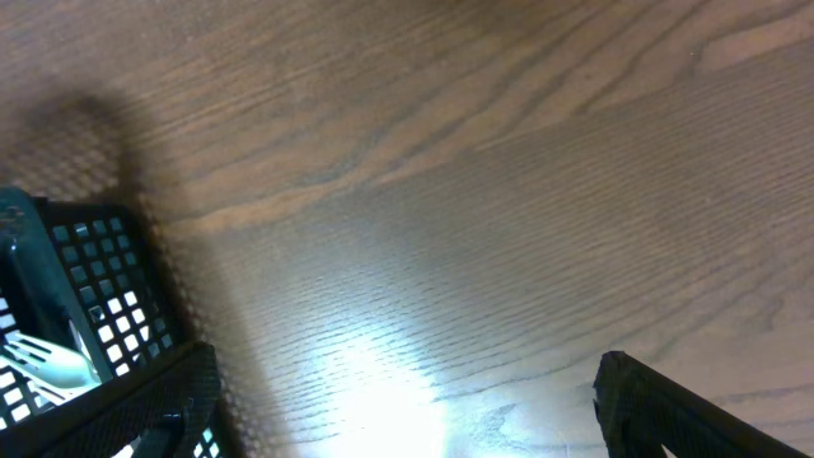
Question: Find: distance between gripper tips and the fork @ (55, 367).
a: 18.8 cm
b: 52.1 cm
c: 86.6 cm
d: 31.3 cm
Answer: d

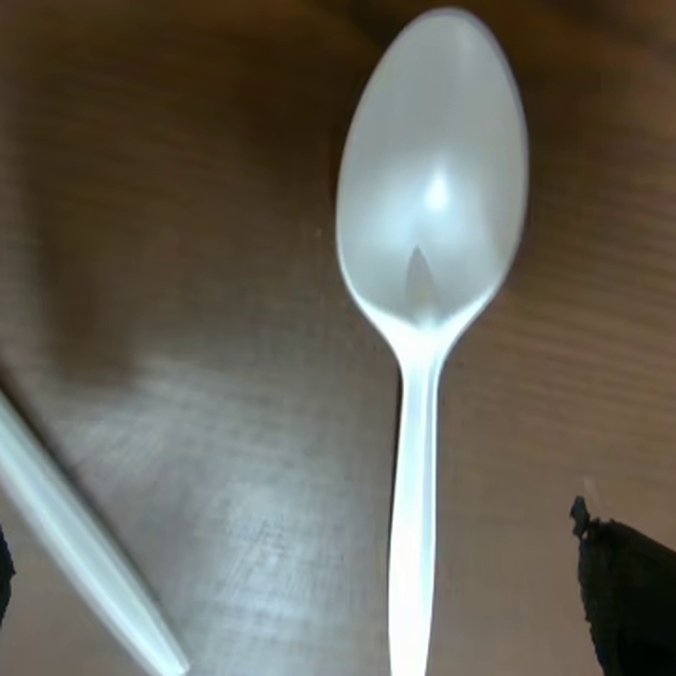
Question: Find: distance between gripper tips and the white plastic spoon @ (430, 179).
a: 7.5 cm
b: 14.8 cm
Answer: a

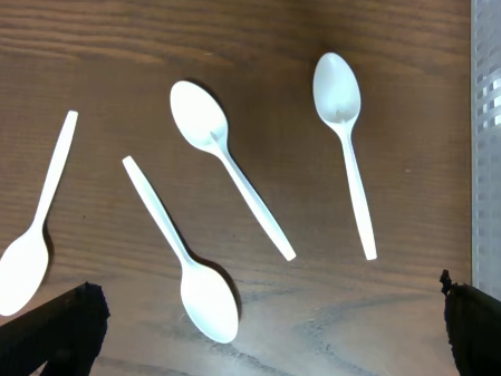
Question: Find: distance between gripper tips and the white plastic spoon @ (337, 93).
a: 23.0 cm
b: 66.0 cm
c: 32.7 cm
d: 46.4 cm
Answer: a

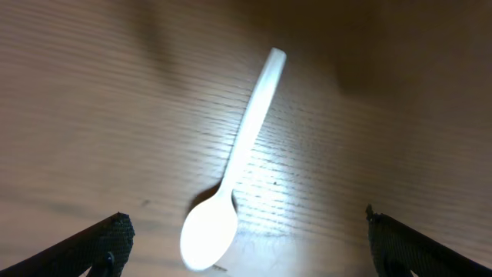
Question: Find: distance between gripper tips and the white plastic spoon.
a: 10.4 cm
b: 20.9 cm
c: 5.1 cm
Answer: a

